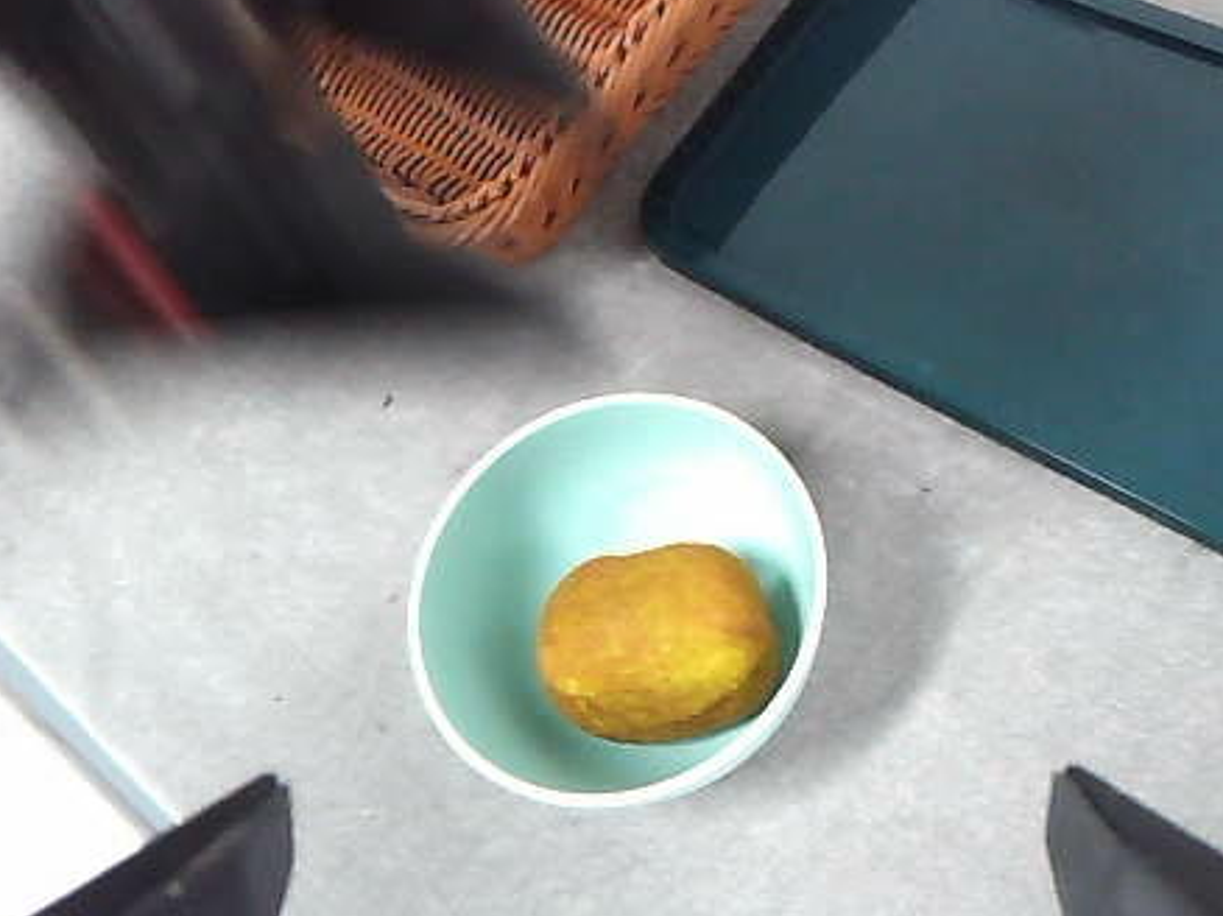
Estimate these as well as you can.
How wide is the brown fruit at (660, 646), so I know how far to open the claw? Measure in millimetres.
approx. 69 mm

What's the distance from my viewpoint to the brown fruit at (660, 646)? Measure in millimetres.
approx. 346 mm

